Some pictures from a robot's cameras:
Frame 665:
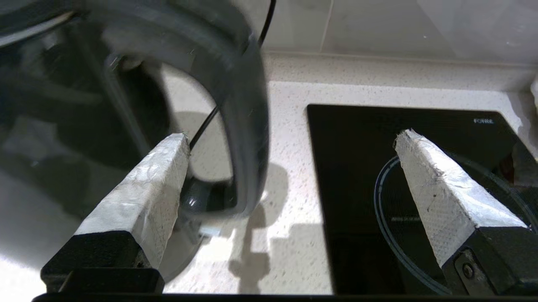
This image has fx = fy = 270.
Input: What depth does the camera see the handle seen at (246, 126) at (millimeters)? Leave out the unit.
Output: 112
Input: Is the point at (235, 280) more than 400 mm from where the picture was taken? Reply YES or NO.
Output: NO
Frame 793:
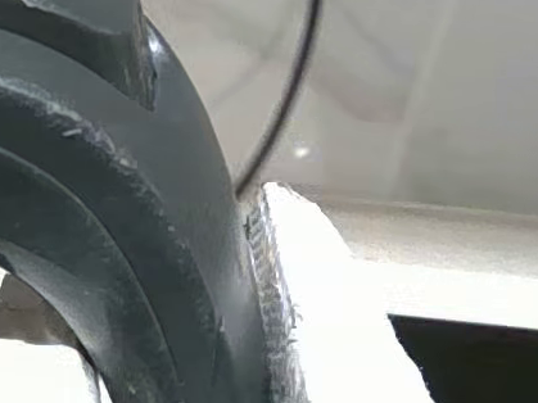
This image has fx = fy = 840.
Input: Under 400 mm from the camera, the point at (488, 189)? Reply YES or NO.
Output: NO
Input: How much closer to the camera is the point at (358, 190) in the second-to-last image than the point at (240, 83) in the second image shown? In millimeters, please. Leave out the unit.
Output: 220
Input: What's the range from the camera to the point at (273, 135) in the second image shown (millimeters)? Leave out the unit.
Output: 560
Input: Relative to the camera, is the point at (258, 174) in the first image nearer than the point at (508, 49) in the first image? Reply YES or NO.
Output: YES
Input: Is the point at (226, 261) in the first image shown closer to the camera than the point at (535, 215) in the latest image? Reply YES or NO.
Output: YES
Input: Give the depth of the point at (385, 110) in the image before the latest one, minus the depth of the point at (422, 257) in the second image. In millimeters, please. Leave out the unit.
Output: -214
